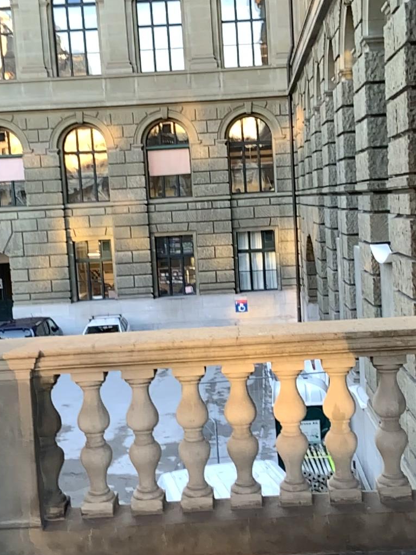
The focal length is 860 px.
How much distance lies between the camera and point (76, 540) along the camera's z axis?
382 centimetres

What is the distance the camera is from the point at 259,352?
373cm

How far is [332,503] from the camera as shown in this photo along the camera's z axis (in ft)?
12.7

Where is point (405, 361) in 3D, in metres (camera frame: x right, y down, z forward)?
(0.89, 0.37, 3.84)

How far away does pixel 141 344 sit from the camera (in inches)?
148

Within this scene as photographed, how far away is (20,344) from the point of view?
3.77 meters

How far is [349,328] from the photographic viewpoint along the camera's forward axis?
150 inches

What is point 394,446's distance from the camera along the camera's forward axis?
390 cm

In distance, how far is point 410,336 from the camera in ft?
12.4

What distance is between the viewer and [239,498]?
12.8 ft
